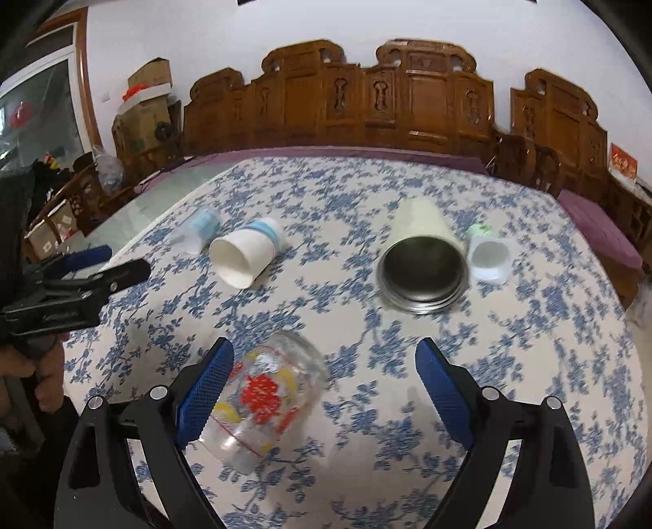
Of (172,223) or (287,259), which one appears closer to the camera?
(287,259)

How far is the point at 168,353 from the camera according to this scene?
229 mm

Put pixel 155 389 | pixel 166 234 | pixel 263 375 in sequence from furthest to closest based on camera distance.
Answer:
pixel 166 234 → pixel 263 375 → pixel 155 389

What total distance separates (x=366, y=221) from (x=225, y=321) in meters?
0.257

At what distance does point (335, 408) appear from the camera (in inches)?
7.18

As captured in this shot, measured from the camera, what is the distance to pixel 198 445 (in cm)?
15.6

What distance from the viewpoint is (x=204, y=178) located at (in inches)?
27.13

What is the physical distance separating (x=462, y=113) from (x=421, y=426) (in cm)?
132.6

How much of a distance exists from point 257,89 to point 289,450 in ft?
5.659

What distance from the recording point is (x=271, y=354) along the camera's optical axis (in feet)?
0.543

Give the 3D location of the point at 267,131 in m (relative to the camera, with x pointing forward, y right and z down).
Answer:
(1.346, -0.356, -0.885)

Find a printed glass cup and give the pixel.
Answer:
(265, 399)

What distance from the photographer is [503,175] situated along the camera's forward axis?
709 mm

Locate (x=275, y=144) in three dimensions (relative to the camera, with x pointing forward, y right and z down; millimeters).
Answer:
(1366, -299, -792)

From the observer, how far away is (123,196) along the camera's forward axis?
1346 mm

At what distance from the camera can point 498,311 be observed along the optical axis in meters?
0.233

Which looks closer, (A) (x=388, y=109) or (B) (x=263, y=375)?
(B) (x=263, y=375)

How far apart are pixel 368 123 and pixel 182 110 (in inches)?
61.11
